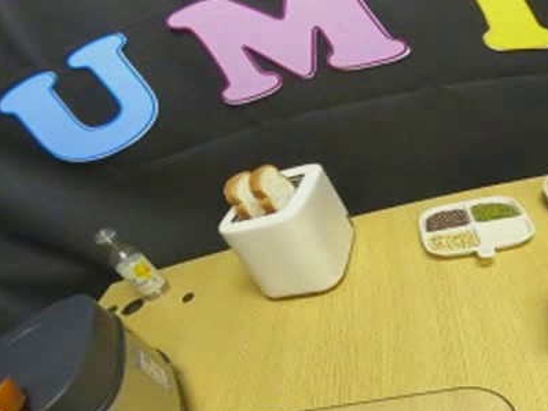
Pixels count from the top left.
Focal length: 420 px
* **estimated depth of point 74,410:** 30 cm
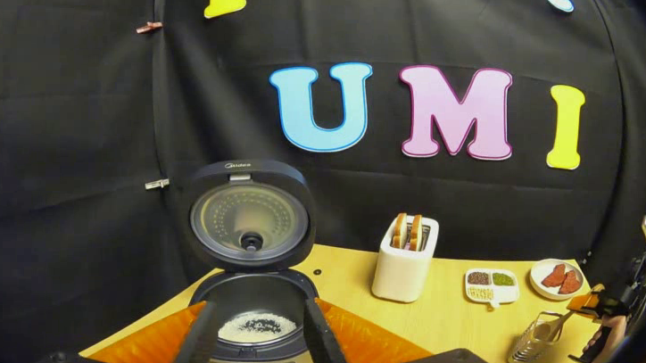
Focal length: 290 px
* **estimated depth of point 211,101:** 96 cm
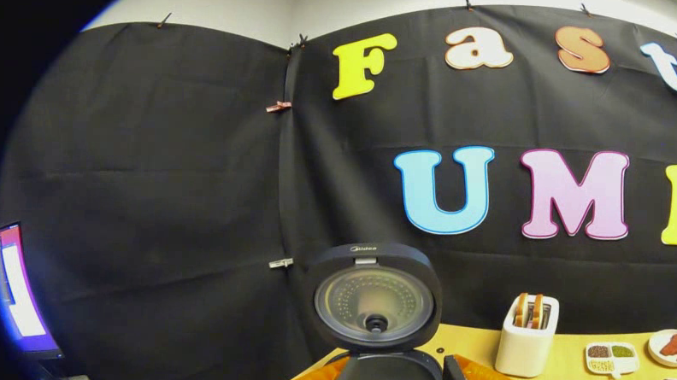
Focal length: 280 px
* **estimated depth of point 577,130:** 58 cm
